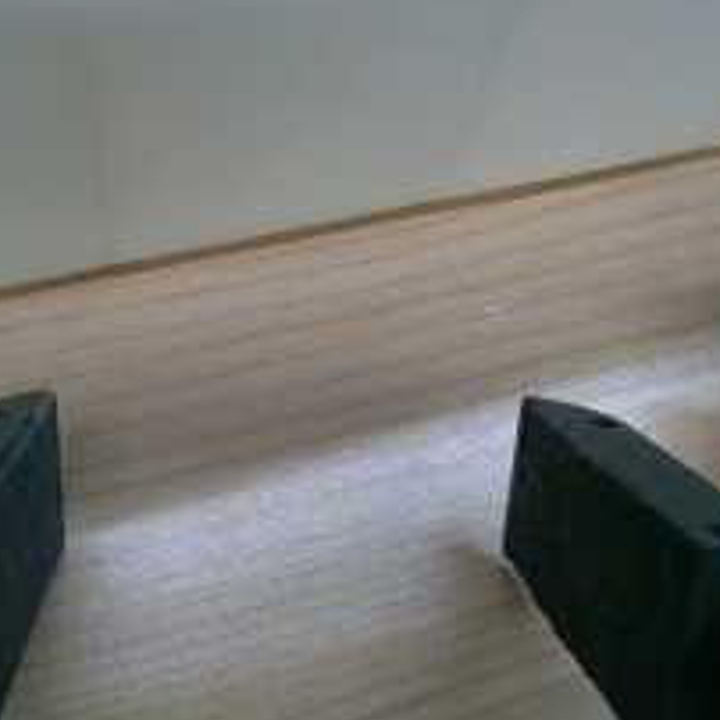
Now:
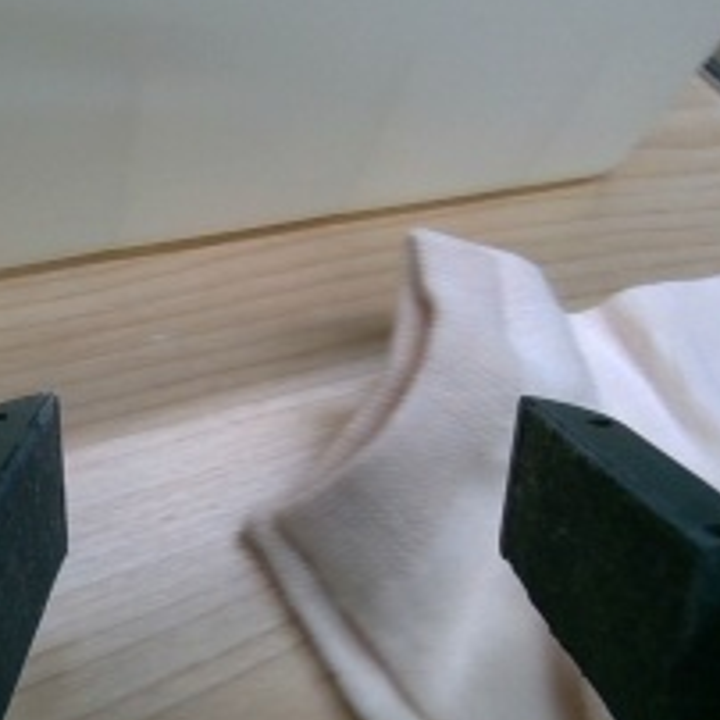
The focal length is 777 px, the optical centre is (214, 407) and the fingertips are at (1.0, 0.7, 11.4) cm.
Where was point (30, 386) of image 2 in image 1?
[348, 368]
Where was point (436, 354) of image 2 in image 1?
out of view
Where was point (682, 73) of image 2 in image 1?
out of view
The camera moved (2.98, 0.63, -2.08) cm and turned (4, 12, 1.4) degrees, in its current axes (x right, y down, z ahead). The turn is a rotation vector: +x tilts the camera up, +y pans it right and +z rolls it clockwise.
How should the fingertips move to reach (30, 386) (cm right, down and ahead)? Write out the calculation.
Match in image 1: (348, 368)
Lens distortion: small
With the camera's turn undone = (348, 368) rotated by (-4, -12, -1.4) degrees = (184, 421)
Parallax in x = 184 - 30 = 154 px
Pixels from centre = 184 - 214 = -30 px
Depth = (focal length * move right - pixels from centre * move ahead) / parallax = (777 * 2.98 - (-30) * (-2.08)) / 154 = (2315.46 - 62.4) / 154 = 2253.06 / 154 = 14.6 cm
Right of the camera = (x - centre x) * depth / focal length = (30 - 214) * 14.6 / 777 = -3.5 cm
Down from the camera = (y - centre y) * depth / focal length = (386 - 407) * 14.6 / 777 = -0.4 cm
From the fingertips = (right, down, depth) - fingertips = (-3.5, -0.4, 14.6) - (1.0, 0.7, 11.4) = (-4.5, -1.1, 3.2) cm
Between the fingers? no
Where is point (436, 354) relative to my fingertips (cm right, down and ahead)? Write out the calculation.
Match in image 1: out of view, so can't triangulate
Estimated depth ~ 12.9 cm
Right of the camera = (x - centre x) * depth / focal length = (436 - 214) * 12.9 / 777 = 3.7 cm
Down from the camera = (y - centre y) * depth / focal length = (354 - 407) * 12.9 / 777 = -0.9 cm
From the fingertips = (right, down, depth) - fingertips = (3.7, -0.9, 12.9) - (1.0, 0.7, 11.4) = (2.7, -1.6, 1.5) cm
Between the fingers? no
